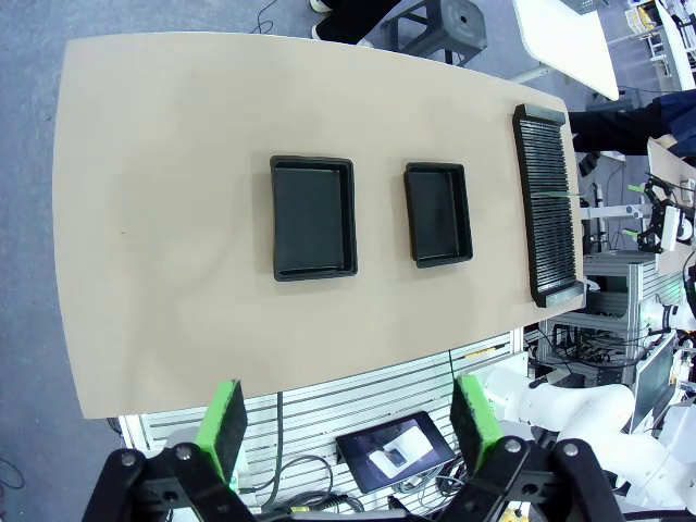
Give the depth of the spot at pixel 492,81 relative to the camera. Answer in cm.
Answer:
Maybe 80.4 centimetres.
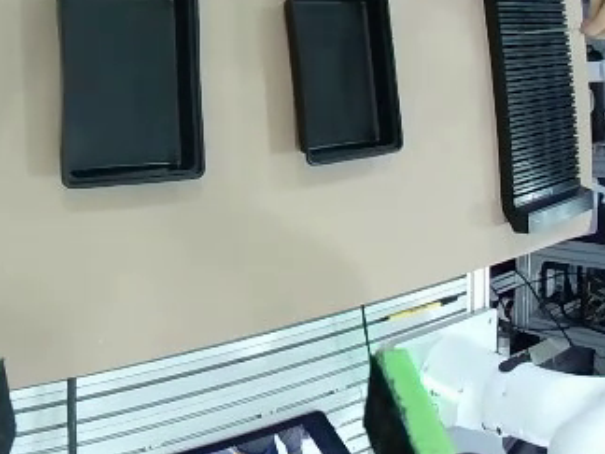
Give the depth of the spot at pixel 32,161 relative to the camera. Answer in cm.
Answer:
Maybe 55.7 centimetres.
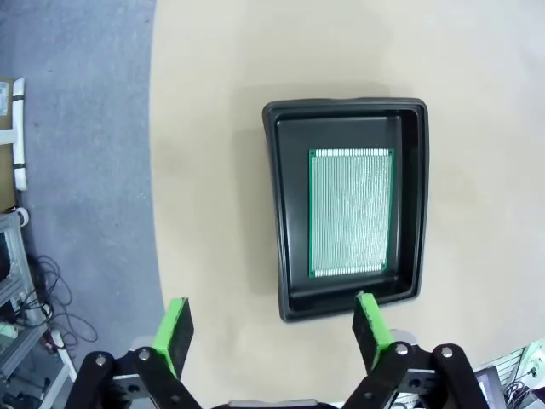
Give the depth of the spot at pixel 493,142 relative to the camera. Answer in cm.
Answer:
Maybe 27.2 centimetres.
